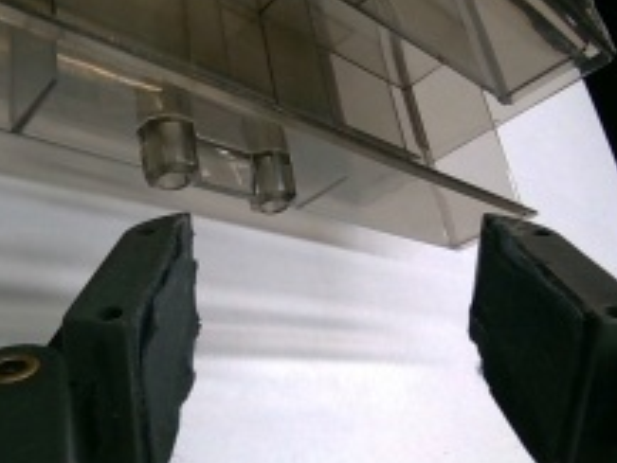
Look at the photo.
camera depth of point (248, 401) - 17 centimeters
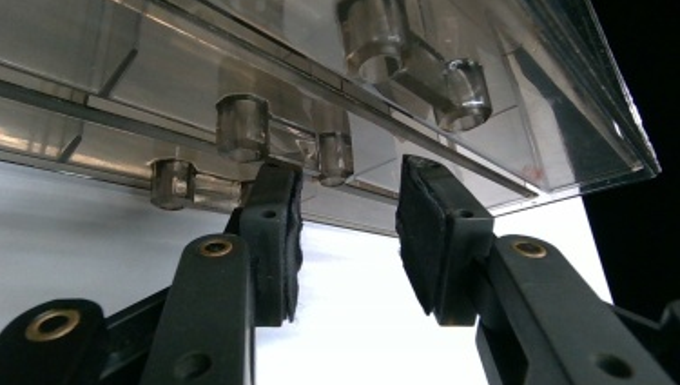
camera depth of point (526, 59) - 7 centimeters
